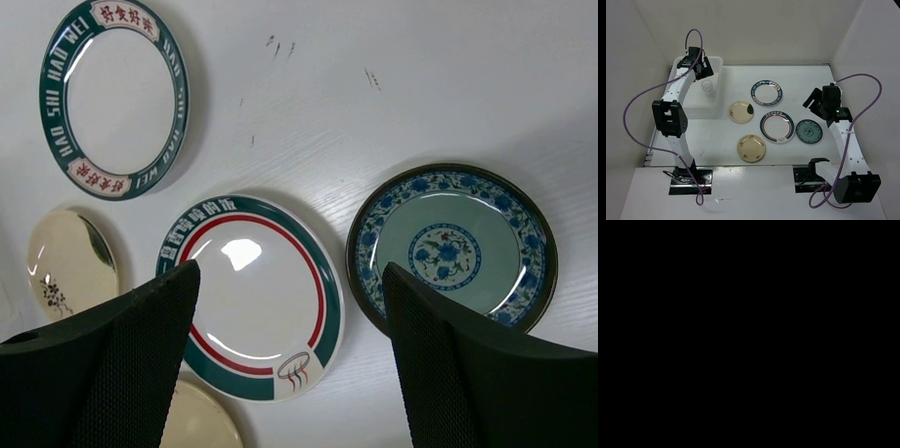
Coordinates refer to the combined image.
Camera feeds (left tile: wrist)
### Is the cream plates located at (66, 263) further back in the scene than the red-ringed plate located at (252, 296)?
Yep.

### From where this photo was taken, how far away is point (334, 362)?
13.8 inches.

### Distance of the dark-rimmed plate located at (116, 97) from the lens?
15.7 inches.

### How far into the scene is point (486, 119), counting from the camera?
10.9 inches.

### I want to know how far point (147, 314) is from the camera.
4.1 inches.

